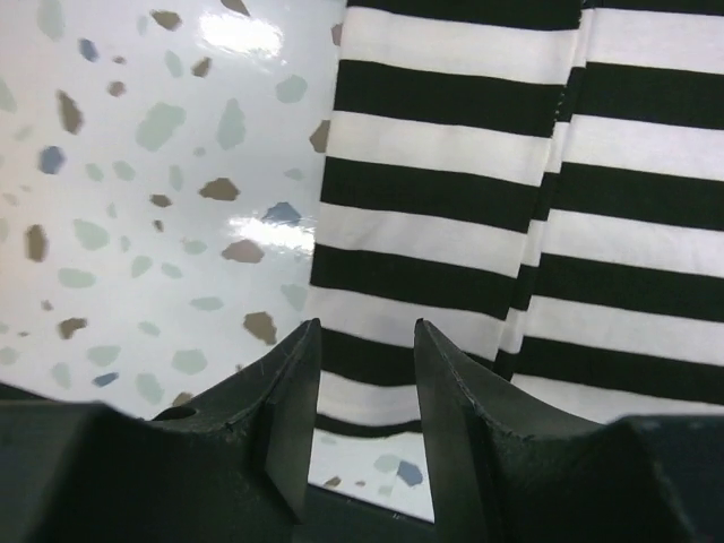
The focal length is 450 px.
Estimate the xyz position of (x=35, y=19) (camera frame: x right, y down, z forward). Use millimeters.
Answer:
(-154, -119, 202)

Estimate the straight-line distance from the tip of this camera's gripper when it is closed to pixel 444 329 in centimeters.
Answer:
6.5

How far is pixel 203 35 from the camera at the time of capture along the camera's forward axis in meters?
0.193

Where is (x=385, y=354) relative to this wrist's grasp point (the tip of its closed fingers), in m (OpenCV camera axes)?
(0.008, 0.018, 0.061)

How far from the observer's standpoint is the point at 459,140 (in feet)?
0.610

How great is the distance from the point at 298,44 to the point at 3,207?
17.7cm

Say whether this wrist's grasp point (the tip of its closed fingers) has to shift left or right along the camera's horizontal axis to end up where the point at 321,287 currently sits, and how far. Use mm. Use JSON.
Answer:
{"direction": "left", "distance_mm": 22}

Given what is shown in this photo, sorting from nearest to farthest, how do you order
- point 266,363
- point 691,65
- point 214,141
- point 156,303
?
point 266,363 → point 691,65 → point 214,141 → point 156,303

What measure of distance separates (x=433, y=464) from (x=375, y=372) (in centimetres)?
10.9

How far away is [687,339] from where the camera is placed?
19.2 centimetres

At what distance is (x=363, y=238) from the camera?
20.2cm

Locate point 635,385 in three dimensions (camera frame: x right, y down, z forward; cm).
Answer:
(12.0, 4.8, 20.0)

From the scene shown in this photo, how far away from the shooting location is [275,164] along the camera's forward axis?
0.202 metres

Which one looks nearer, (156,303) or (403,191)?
(403,191)

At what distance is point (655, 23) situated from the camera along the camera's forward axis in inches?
6.52

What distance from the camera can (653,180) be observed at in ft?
0.587

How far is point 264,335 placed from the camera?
224 millimetres

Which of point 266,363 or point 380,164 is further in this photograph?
point 380,164

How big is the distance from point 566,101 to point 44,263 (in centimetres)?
26.5

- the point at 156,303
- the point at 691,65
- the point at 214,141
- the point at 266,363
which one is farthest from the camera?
the point at 156,303

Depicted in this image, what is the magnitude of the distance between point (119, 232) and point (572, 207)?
215mm

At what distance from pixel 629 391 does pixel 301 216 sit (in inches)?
6.70

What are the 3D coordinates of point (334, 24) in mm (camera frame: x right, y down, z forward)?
(-15, -106, 183)

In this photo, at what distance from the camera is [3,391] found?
258 millimetres

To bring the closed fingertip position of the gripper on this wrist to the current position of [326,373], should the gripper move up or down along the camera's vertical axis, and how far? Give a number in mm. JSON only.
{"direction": "down", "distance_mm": 29}

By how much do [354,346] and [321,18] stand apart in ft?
0.472
